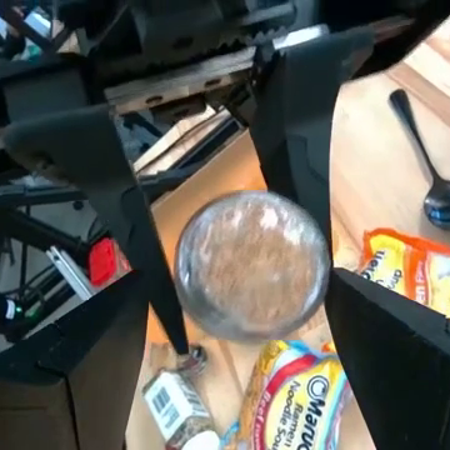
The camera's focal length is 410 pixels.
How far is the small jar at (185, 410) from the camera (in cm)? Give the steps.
True size ≈ 5.4 cm
Edges: (156, 423), (202, 403)
Size in pixels = √((202 − 156)² + (423 − 403)²) = 50 px
Depth = focal length × true size / size in pixels = 410 × 5.4 / 50 = 44.3 cm
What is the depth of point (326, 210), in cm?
12.6
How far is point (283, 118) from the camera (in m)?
0.12
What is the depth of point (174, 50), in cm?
12.1
